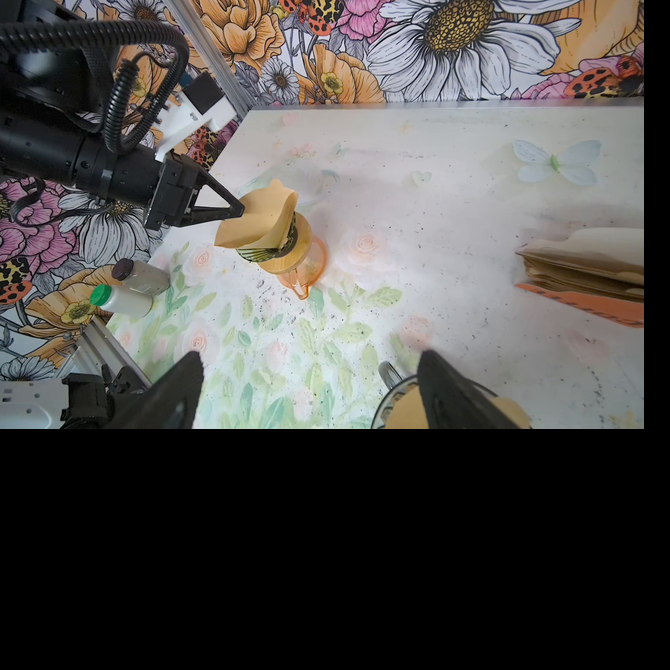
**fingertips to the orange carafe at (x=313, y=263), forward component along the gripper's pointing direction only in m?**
0.284m

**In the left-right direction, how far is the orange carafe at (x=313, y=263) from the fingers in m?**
Right 0.010m

